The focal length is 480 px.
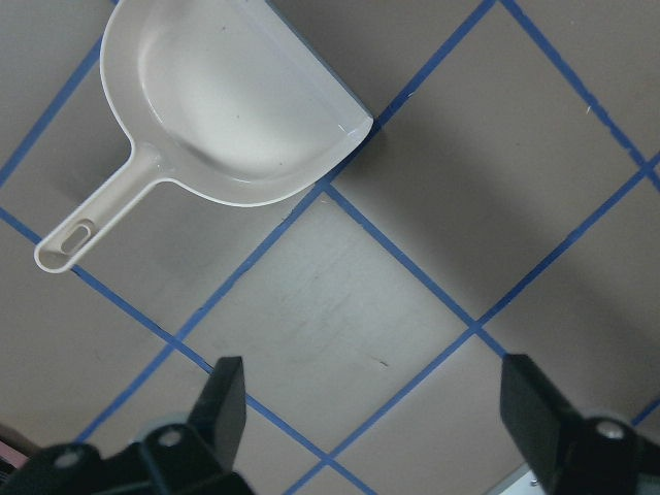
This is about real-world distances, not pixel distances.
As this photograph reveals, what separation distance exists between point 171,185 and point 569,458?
1.510 ft

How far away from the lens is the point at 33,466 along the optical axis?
3.53 inches

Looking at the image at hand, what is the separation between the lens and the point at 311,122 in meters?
0.47

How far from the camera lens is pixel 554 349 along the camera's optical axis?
1.817 ft

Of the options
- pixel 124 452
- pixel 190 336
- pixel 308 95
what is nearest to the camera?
pixel 124 452

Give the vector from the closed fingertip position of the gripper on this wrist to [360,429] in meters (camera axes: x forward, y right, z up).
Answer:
(0.414, 0.015, -0.179)

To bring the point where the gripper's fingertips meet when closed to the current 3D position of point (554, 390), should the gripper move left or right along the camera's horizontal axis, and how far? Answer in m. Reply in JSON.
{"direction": "right", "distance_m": 0.042}

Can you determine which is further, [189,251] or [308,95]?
[189,251]

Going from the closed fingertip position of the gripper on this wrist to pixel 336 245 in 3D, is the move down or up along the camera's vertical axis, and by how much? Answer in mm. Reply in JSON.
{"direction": "up", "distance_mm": 39}

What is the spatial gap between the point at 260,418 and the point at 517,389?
481 millimetres

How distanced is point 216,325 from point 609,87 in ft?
1.54

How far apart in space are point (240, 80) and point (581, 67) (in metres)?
0.33

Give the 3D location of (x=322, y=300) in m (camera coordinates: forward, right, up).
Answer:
(0.523, -0.017, -0.059)

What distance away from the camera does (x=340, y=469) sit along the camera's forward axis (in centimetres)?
58.9

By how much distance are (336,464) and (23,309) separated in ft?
1.29

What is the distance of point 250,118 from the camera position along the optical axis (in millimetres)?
463

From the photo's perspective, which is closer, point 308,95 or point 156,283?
point 308,95

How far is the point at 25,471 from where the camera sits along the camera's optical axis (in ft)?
0.29

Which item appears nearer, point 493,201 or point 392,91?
point 392,91

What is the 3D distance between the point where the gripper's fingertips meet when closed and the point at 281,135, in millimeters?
348

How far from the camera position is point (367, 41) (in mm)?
450

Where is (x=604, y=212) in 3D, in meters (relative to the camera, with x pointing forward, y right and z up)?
(0.509, 0.282, 0.035)

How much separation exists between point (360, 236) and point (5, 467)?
474 mm

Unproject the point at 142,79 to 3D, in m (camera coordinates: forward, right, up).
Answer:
(0.447, -0.182, 0.155)

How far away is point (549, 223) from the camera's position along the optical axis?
0.51 meters

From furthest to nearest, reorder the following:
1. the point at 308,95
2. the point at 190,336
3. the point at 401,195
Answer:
1. the point at 190,336
2. the point at 401,195
3. the point at 308,95

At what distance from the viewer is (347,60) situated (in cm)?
45.4
